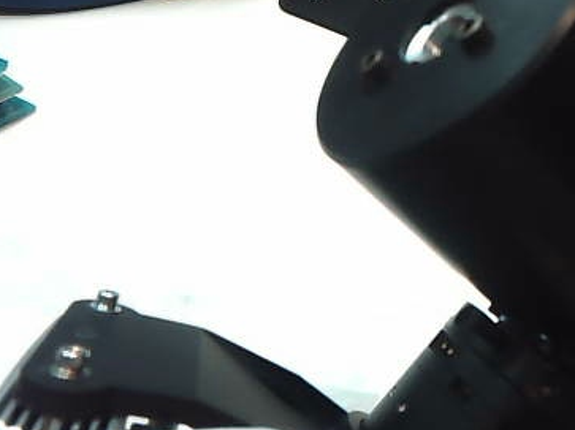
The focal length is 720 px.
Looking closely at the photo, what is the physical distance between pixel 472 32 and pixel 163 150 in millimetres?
329

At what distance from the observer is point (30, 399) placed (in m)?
0.135

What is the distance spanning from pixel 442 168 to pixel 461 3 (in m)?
0.034

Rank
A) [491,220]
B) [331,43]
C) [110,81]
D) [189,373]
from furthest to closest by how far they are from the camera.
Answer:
[331,43] → [110,81] → [189,373] → [491,220]

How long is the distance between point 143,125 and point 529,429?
1.130ft

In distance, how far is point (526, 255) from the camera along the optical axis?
0.130 metres

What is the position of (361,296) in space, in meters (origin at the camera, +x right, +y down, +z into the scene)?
(0.037, 0.041, 0.357)

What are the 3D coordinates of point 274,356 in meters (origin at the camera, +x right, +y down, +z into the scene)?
(-0.006, 0.064, 0.329)

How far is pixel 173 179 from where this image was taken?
0.414 meters

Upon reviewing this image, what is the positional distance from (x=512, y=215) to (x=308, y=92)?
0.372 meters

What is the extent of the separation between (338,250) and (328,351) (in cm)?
6.6

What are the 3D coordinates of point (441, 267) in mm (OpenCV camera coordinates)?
(81, 28, 373)

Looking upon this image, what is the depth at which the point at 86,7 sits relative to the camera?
21.35 inches

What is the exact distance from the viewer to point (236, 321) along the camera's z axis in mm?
343

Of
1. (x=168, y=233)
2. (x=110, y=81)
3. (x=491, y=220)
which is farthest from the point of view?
(x=110, y=81)

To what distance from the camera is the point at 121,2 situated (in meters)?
0.552

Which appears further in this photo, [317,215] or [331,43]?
[331,43]

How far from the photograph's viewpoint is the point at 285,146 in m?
0.441

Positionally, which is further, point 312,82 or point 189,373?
point 312,82

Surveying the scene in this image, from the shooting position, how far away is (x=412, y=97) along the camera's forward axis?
125 mm

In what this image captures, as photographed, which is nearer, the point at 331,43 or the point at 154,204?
the point at 154,204

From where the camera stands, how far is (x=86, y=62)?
493 millimetres
